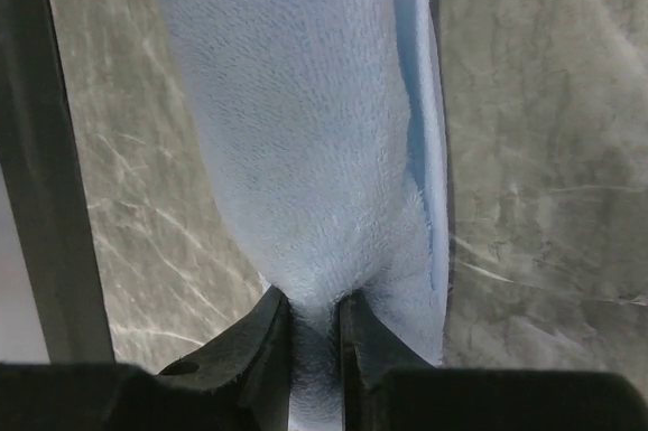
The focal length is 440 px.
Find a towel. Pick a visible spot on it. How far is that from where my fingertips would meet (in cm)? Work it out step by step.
Where the fingertips would meet: pixel (318, 287), depth ~ 14.9 cm
Towel: pixel (308, 62), depth ~ 11.1 cm
Forward = object depth - fingertip depth = 11.1 - 14.9 = -3.8 cm
Right of the fingertips ~ -0.1 cm
Down from the fingertips ~ -6.1 cm
Distance = sqrt(forward**2 + right**2 + down**2) = sqrt((-3.8)**2 + (-0.1)**2 + (-6.1)**2) = 7.2 cm
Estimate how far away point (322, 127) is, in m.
0.115
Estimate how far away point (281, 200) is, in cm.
11.9
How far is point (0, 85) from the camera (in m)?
0.318
